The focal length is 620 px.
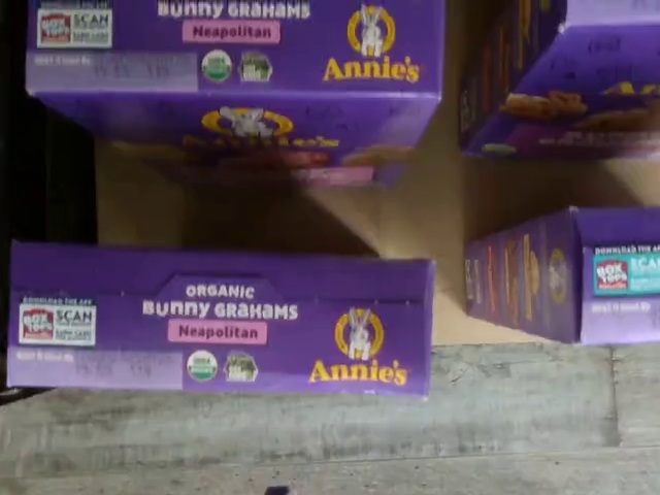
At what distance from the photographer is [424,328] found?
198 millimetres

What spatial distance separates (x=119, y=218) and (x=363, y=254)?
0.528ft

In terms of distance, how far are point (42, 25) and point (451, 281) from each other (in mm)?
275

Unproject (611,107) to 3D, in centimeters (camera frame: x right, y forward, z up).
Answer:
(12.5, 28.7, 6.9)

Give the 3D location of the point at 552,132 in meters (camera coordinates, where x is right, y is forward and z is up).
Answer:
(0.113, 0.332, 0.067)

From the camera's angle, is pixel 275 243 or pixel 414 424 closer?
pixel 275 243

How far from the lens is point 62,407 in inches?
18.66

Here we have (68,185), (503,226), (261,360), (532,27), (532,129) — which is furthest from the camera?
(503,226)

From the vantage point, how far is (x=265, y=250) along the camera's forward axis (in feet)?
1.33

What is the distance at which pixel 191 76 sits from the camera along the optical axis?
0.668ft

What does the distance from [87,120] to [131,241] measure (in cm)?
17.8

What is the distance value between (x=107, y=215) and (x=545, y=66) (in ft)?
0.94

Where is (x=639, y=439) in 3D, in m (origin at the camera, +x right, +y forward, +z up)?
(0.220, 0.457, -0.132)

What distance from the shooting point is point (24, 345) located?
0.657 ft

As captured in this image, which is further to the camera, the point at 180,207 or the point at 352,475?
the point at 352,475

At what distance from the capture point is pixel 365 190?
1.328ft

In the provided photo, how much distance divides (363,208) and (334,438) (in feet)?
0.58

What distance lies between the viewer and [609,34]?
211mm

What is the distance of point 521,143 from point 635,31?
15.2 cm

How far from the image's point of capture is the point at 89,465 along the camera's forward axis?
470 mm

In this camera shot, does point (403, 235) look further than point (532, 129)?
Yes

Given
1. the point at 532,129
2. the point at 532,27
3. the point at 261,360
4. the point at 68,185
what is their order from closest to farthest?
the point at 261,360
the point at 532,27
the point at 532,129
the point at 68,185

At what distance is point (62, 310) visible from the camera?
7.86 inches
